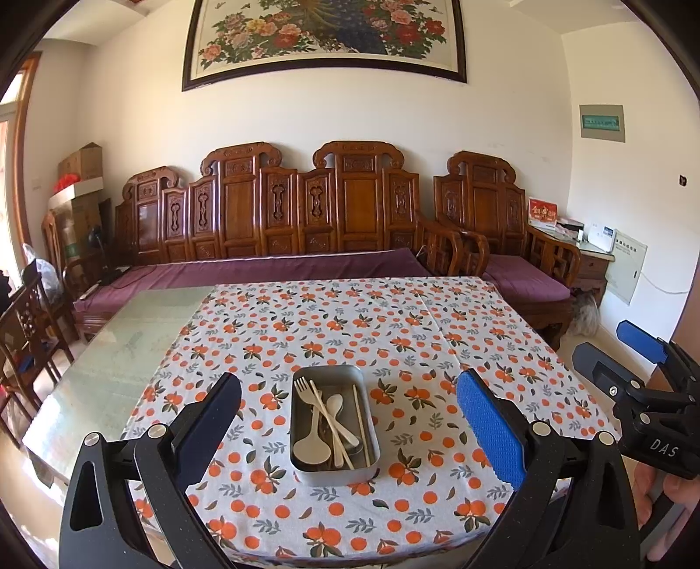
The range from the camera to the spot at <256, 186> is 1.39 meters.
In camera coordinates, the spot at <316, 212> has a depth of 1.46 meters.
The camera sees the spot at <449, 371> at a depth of 0.52 meters.
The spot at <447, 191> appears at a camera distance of 1.46 meters.
